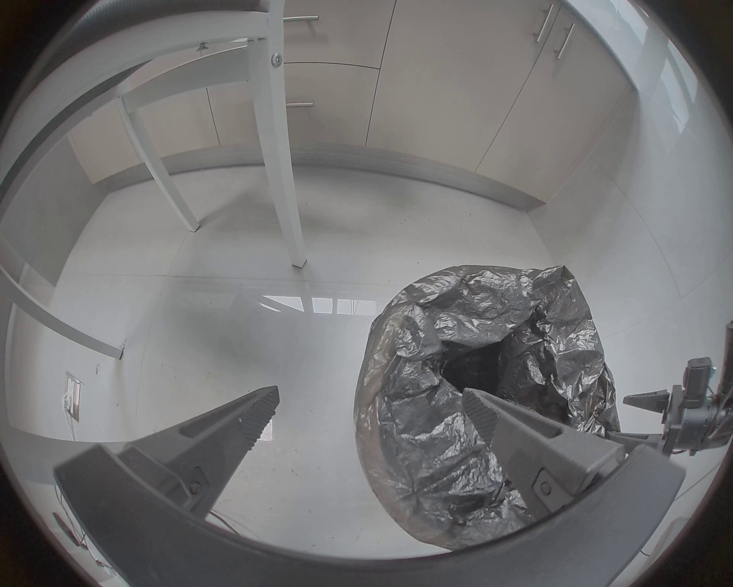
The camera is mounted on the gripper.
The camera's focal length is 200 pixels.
Has point (362,152) got more than 200 mm of space between it and the camera? Answer: yep
How far from the camera would you say point (217,245) is? Report lengths in mm. A rough figure will do. Answer: 405 mm
Estimate the distance from the camera to point (400,193). Report lengths in mm. A rough figure will do. Answer: 596 mm
Work out how far point (257,268) is from the camera's viewpoint. Report lengths in mm. A rough figure will do. Answer: 397 mm
Okay, point (376,270) versus point (287,394): which one's closer to the camera? Answer: point (287,394)
